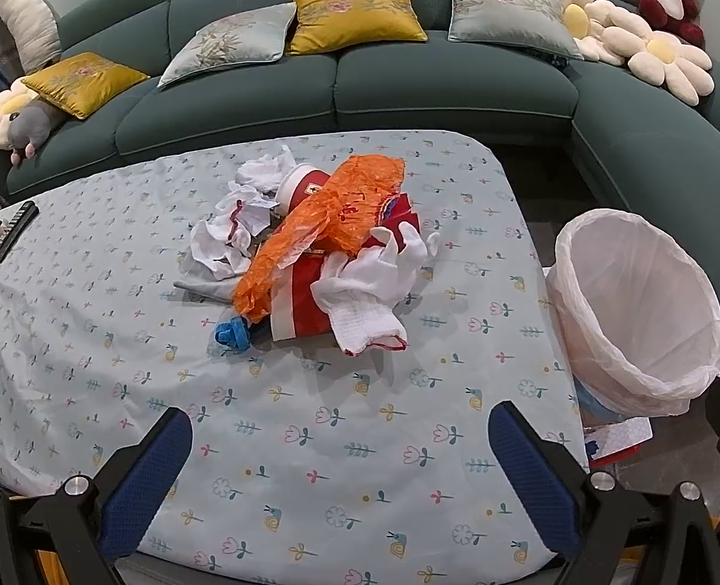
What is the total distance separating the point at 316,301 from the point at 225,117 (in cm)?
80.9

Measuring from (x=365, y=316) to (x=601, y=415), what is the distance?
0.274 m

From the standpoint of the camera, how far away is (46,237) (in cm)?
48.0

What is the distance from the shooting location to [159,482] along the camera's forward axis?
0.083 meters

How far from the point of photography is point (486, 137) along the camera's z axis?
93.3 centimetres

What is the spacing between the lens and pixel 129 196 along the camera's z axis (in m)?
0.506

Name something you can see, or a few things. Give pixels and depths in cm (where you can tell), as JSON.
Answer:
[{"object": "white liner", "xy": [637, 307], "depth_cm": 42.4}, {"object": "floral cloth", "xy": [336, 448], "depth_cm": 26.9}, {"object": "red paper cup", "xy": [304, 190]}, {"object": "green sofa", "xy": [336, 82], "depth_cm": 85.0}, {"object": "orange plastic bag", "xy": [330, 212], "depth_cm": 29.7}, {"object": "white glove", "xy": [375, 283], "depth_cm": 30.2}]

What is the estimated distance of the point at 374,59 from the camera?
861 millimetres

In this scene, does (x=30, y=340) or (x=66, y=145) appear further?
(x=66, y=145)

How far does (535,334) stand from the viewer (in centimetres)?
31.4

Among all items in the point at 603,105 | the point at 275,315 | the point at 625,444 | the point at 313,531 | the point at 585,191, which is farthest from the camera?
the point at 585,191

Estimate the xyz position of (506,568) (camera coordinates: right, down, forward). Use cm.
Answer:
(11.5, 20.6, 19.9)

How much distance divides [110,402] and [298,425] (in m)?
0.203

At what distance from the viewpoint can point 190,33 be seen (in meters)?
1.086

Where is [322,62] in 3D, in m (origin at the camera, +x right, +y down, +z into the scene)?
(-0.098, -0.664, 0.897)

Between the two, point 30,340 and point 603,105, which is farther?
point 603,105

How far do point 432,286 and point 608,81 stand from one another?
1.068 meters

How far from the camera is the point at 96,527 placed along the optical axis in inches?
2.10
